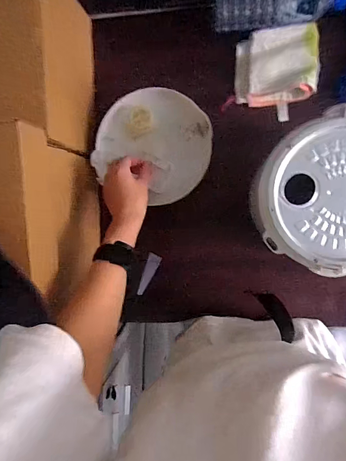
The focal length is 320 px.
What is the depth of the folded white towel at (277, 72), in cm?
56.9
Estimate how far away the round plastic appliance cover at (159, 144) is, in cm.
58.0
